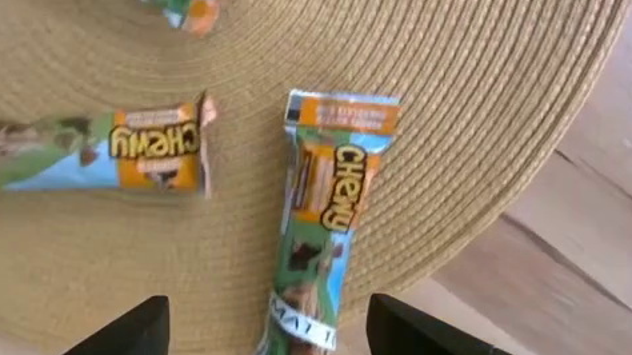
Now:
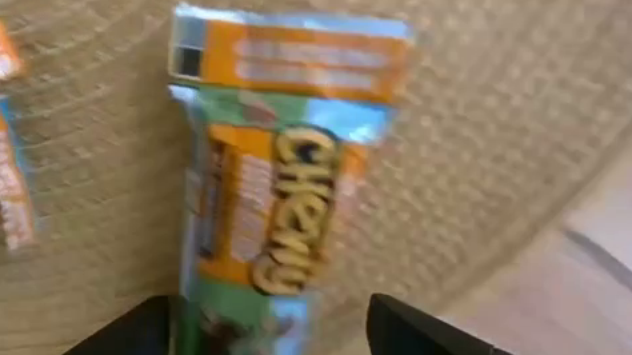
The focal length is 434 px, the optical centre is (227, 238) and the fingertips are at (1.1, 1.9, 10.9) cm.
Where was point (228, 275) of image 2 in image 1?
[309, 219]
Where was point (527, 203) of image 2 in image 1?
[477, 197]
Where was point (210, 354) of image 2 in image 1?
[296, 265]
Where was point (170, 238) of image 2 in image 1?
[272, 206]
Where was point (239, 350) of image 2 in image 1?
[313, 262]
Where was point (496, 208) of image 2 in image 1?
[460, 200]
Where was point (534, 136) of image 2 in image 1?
[477, 159]
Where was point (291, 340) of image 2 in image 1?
[341, 259]
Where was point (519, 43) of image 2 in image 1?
[463, 110]
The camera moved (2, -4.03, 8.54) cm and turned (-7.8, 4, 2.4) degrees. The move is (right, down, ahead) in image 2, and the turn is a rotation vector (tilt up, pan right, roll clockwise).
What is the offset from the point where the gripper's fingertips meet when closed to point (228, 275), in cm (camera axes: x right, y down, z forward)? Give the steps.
Match in image 1: (309, 219)
Lens distortion: small
Without the rotation = (309, 219) rotated by (7.8, -4, -2.4) degrees = (277, 157)
Disparity in y = 157 - 275 = -118 px
Pixels from centre = 157 - 238 = -81 px
Depth = (focal length · move down - pixels from centre · move ahead) / disparity = (434 · (-4.03) - (-81) · 8.54) / (-118) = (-1749.02 - (-691.74)) / (-118) = -1057.28 / (-118) = 9.0 cm
Right of the camera = (x - centre x) · depth / focal length = (228 - 227) · 9.0 / 434 = 0.0 cm
Down from the camera = (y - centre y) · depth / focal length = (275 - 238) · 9.0 / 434 = 0.8 cm
Offset = (right, down, depth) - fingertips = (0.0, 0.8, 9.0) - (1.1, 1.9, 10.9) = (-1.1, -1.1, -1.9) cm
Would closing now pinch that exact spot? maybe
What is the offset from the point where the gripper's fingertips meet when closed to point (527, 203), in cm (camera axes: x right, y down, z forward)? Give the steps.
Match in image 1: (477, 197)
Lens distortion: small
Without the rotation = (477, 197) rotated by (7.8, -4, -2.4) degrees = (440, 129)
Disparity in x = 440 - 527 = -87 px
Pixels from centre = 440 - 227 = 213 px
Depth = (focal length · move right - pixels from centre · move ahead) / disparity = (434 · 2 - 213 · 8.54) / (-87) = (868 - 1819.02) / (-87) = -951.02 / (-87) = 10.9 cm
Right of the camera = (x - centre x) · depth / focal length = (527 - 227) · 10.9 / 434 = 7.5 cm
Down from the camera = (y - centre y) · depth / focal length = (203 - 238) · 10.9 / 434 = -0.9 cm
Offset = (right, down, depth) - fingertips = (7.5, -0.9, 10.9) - (1.1, 1.9, 10.9) = (6.4, -2.8, 0.0) cm
Would closing now pinch that exact spot? no
